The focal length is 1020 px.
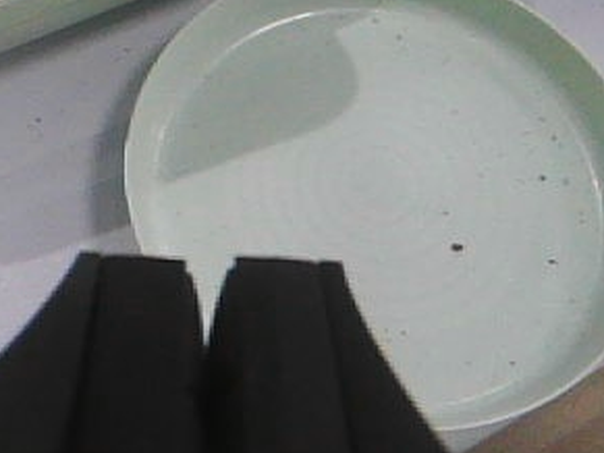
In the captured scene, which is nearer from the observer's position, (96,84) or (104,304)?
(104,304)

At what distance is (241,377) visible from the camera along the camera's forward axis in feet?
0.31

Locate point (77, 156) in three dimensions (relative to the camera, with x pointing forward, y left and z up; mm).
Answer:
(372, 83, 25)

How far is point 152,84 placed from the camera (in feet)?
1.20

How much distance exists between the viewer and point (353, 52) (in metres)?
0.40

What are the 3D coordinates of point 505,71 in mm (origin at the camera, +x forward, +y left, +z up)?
(403, -79, 61)

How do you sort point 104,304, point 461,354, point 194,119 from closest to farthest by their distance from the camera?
point 104,304, point 461,354, point 194,119

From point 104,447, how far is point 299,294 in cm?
3.1

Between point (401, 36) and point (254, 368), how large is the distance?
0.33m

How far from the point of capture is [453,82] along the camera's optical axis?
39.9cm

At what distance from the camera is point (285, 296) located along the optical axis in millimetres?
109

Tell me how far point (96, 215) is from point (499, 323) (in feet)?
0.47

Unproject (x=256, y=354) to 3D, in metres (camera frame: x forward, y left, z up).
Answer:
(0.097, 0.004, -0.012)

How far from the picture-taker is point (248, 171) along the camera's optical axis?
37.3 centimetres

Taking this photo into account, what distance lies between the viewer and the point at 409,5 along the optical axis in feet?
1.34

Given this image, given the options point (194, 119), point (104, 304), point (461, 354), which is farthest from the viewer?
point (194, 119)

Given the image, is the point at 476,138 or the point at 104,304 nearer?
the point at 104,304

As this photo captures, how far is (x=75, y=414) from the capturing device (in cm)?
8.6

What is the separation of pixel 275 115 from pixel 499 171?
0.09 m

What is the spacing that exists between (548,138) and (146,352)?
0.32 m

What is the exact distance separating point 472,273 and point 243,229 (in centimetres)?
8.1

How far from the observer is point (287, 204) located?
36.9cm
